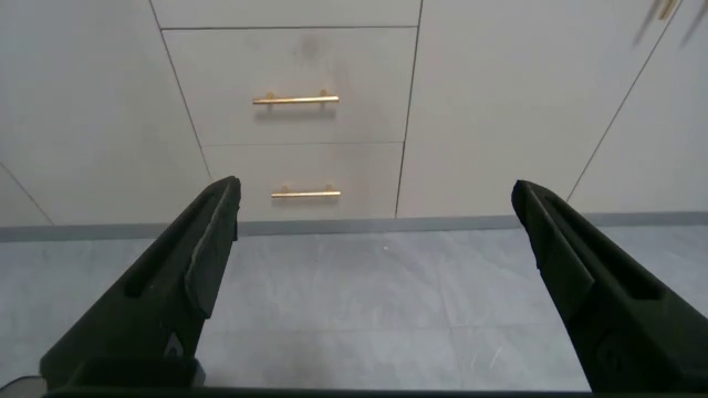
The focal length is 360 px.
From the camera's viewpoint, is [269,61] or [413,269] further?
[413,269]

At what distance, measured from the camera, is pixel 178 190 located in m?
0.83

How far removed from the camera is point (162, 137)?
0.73 metres

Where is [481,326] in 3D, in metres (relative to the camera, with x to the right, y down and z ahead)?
(0.289, 0.289, 0.807)

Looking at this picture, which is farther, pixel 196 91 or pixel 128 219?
pixel 128 219

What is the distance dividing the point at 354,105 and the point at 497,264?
544mm

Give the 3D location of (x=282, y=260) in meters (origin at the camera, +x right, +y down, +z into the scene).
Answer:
(-0.175, 0.159, 0.914)

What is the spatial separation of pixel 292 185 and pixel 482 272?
51.3cm

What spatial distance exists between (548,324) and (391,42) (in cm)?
69.5

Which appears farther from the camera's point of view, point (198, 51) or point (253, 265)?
point (253, 265)

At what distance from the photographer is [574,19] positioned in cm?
63.0

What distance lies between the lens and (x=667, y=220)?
3.380 ft

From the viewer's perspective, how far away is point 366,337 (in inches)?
31.12

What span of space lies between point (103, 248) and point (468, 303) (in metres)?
0.94

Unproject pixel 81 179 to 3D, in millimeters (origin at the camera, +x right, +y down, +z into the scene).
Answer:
(-603, -39, 804)

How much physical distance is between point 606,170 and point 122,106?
108.9 cm

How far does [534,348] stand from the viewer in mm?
777

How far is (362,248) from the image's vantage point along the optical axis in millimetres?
942

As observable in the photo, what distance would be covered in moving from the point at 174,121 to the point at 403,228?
0.60 m

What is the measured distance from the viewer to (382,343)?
782 millimetres

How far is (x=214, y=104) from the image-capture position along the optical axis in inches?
26.81
